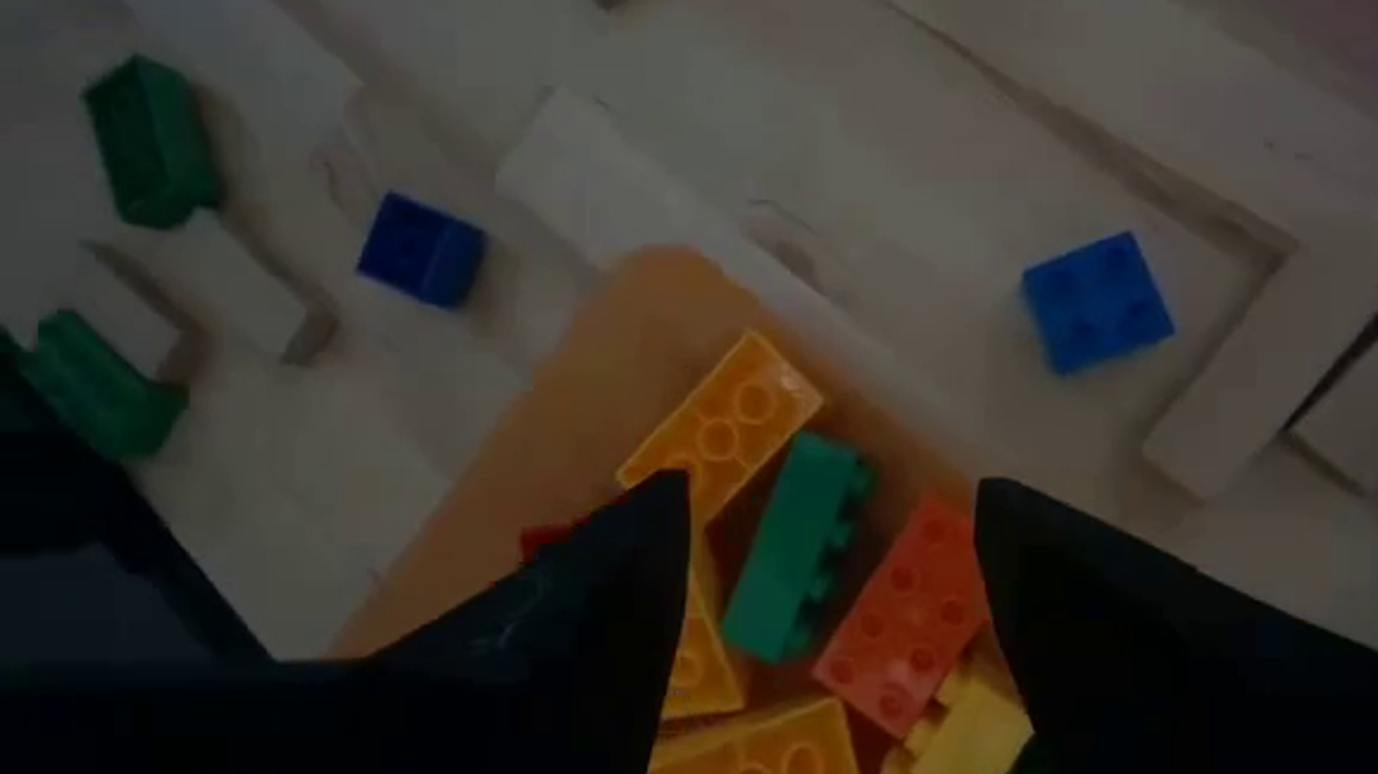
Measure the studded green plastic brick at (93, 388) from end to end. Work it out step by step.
Real span ≈ 6.4 cm
Opposite edges: (36, 347), (162, 437)
Apparent span = √((162 - 36)² + (437 - 347)²) = 155 px
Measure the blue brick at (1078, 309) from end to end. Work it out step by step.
Real span ≈ 3.3 cm
Opposite edges: (1037, 325), (1153, 282)
Apparent span = √((1153 - 1037)² + (325 - 282)²) = 124 px
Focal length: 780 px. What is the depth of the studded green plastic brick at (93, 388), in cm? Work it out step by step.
Distance = focal length · real span / apparent span = 780 · 6.4 / 155 = 32.2 cm
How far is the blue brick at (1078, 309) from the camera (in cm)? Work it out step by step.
Distance = focal length · real span / apparent span = 780 · 3.3 / 124 = 20.8 cm
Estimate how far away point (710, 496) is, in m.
0.233
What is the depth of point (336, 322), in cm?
30.6
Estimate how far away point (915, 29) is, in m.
0.258
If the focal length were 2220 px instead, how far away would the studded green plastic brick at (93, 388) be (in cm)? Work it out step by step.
Distance = focal length · real span / apparent span = 2220 · 6.4 / 155 = 91.7 cm
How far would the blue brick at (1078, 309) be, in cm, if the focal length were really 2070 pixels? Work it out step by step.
Distance = focal length · real span / apparent span = 2070 · 3.3 / 124 = 55.1 cm
